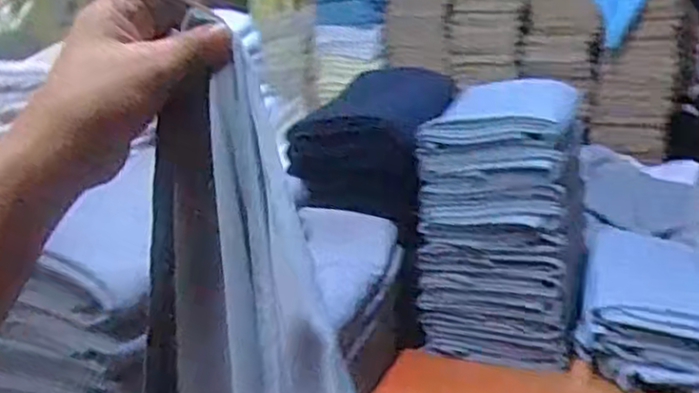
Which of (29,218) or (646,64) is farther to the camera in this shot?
(646,64)

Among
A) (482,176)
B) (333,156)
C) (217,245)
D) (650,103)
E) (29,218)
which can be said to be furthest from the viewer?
(650,103)

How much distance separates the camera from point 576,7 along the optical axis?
2583mm

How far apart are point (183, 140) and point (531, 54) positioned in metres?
2.515

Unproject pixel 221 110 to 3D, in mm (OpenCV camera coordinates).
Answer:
(-70, -47, 399)

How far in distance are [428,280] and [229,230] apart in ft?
3.297

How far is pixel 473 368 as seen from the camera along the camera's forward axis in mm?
1354

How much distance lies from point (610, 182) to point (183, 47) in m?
2.214

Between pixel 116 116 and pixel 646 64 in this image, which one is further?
pixel 646 64

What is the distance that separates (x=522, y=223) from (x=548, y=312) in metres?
0.165

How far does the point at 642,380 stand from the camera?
1.213 m

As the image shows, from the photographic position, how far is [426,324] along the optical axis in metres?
1.383

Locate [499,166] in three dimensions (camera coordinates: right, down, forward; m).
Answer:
(0.264, -0.053, 1.286)

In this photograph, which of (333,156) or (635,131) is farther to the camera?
(635,131)

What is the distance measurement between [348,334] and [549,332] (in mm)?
417

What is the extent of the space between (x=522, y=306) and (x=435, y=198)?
0.821 feet

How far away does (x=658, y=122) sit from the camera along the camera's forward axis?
2547 mm

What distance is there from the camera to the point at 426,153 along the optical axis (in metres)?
1.333

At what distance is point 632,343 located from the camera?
121.8 centimetres

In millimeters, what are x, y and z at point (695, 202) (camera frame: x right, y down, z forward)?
(989, 18, 2088)

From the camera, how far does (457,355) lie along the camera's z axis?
1386 millimetres

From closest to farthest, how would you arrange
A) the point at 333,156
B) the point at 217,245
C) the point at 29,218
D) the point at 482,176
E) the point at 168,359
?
the point at 29,218
the point at 217,245
the point at 168,359
the point at 482,176
the point at 333,156

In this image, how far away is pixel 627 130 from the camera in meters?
2.592
